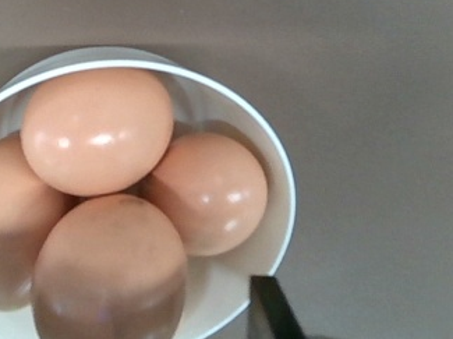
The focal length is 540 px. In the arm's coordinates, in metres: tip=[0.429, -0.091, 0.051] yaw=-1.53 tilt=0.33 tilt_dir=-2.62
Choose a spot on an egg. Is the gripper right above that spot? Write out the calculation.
Egg: at (109, 285)
Where the gripper would land: (114, 292)
Gap right in the image ≈ -0.002 m
Gap up in the image ≈ 0.015 m
Image right, in the arm's axes = (cos(yaw), sin(yaw)) = (cos(-1.53), sin(-1.53)) = (0.041, -0.999)
Image up, in the arm's axes = (-sin(yaw), cos(yaw)) = (0.999, 0.041)
Move = gap right * image right + gap up * image up = -0.002 * (0.041, -0.999) + 0.015 * (0.999, 0.041) = (0.015, 0.003) m
Target = tip + move = (0.429, -0.091) + (0.015, 0.003) = (0.444, -0.088) m
Distance to move = sqrt(0.015^2 + 0.003^2) = 0.015 m
Lined up (within 0.02 m)? 0.015 < 0.02, so yes
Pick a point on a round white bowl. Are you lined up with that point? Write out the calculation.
Round white bowl: at (271, 163)
Where the gripper would land: (114, 292)
Gap right in the image ≈ 0.056 m
Gap up in the image ≈ 0.027 m
Image right, in the arm's axes = (cos(yaw), sin(yaw)) = (cos(-1.53), sin(-1.53)) = (0.041, -0.999)
Image up, in the arm's axes = (-sin(yaw), cos(yaw)) = (0.999, 0.041)
Move = gap right * image right + gap up * image up = 0.056 * (0.041, -0.999) + 0.027 * (0.999, 0.041) = (0.029, -0.055) m
Target = tip + move = (0.429, -0.091) + (0.029, -0.055) = (0.458, -0.146) m
Distance to move = sqrt(0.029^2 + (-0.055)^2) = 0.062 m
Lined up (within 0.02 m)? 0.062 >= 0.02, so no
